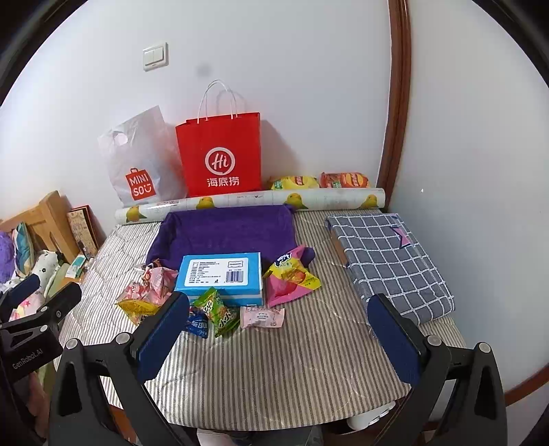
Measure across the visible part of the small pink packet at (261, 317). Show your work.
Real span ≈ 7.5 cm
Opposite edges: (240, 317), (284, 319)
Apparent span = √((284 - 240)² + (319 - 317)²) = 44 px
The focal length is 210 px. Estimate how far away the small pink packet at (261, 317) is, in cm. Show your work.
Depth = focal length · real span / apparent span = 210 · 7.5 / 44 = 35.8 cm
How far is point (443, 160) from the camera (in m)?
0.44
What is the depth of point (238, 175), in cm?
57.7
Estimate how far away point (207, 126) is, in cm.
47.5
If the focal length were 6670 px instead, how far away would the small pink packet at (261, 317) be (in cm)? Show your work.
Depth = focal length · real span / apparent span = 6670 · 7.5 / 44 = 1136.9 cm
